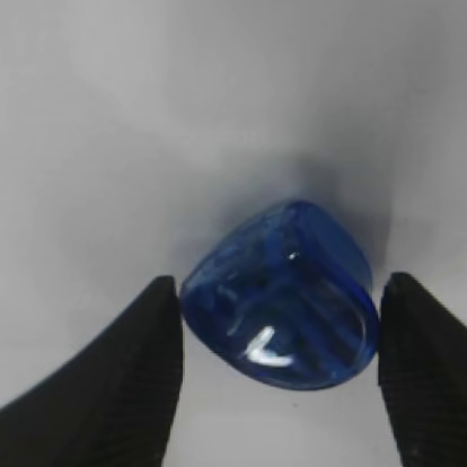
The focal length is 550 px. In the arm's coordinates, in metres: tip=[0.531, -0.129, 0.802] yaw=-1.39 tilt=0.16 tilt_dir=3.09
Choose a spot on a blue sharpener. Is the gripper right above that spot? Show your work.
Blue sharpener: at (281, 310)
Going straight down, the gripper lands at: (278, 290)
Gap right in the image: about 0.001 m
Gap up in the image: about 0.001 m
Image right, in the arm's axes = (cos(yaw), sin(yaw)) = (cos(-1.39), sin(-1.39)) = (0.180, -0.984)
Image up, in the arm's axes = (-sin(yaw), cos(yaw)) = (0.984, 0.180)
Move = gap right * image right + gap up * image up = 0.001 * (0.180, -0.984) + 0.001 * (0.984, 0.180) = (0.001, -0.001) m
Target = tip + move = (0.531, -0.129) + (0.001, -0.001) = (0.532, -0.130) m
Distance to move = sqrt(0.001^2 + (-0.001)^2) = 0.001 m
Lined up (within 0.02 m)? 0.001 < 0.02, so yes
